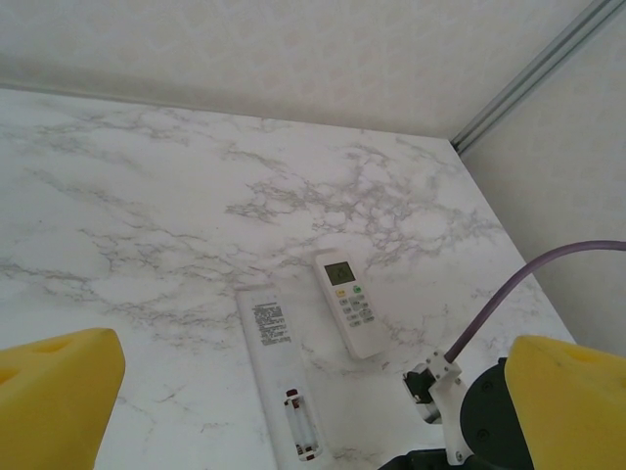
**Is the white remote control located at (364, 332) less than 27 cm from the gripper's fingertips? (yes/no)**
No.

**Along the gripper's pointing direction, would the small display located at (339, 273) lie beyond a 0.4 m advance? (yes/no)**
No.

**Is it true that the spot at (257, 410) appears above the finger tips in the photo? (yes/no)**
No.

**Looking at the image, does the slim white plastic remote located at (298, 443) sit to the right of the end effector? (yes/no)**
No.

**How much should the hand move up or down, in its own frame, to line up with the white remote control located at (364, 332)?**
The TCP, moving up or down in gripper coordinates to center on the white remote control located at (364, 332), needs to go 24.2 cm down.

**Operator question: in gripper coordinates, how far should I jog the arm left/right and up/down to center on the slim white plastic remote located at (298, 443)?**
It's 1.5 cm to the left and 25.5 cm down.

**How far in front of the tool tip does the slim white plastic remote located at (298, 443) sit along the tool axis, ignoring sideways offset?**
Roughly 13.4 cm ahead of the tips.

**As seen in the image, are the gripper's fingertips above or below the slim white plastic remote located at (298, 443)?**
In the image, the gripper's fingertips are above the slim white plastic remote located at (298, 443).

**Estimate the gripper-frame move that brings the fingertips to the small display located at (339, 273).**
The TCP reaches the small display located at (339, 273) after a tool-frame translation of 2.8 cm to the right, 20.0 cm down and 31.5 cm forward.

